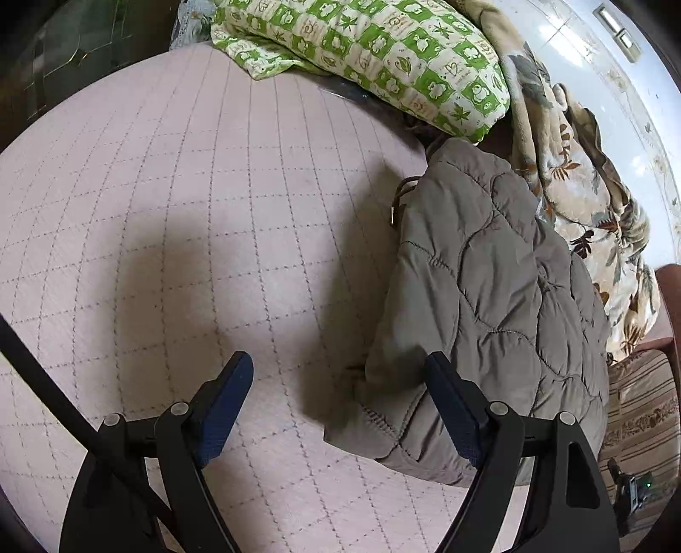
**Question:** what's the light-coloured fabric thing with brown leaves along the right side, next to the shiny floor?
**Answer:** a floral blanket

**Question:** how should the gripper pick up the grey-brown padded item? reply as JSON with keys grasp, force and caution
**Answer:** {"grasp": "pinch a thick fold near the closest edge", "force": "gentle but firm", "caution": "lift slowly so it doesn't unfold or drag the bedding beside it"}

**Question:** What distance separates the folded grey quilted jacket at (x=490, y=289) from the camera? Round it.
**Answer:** About 15 cm.

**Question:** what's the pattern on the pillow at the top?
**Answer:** green and white checks with cartoon animals

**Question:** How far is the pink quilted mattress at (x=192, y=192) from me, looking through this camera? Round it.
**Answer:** About 18 cm.

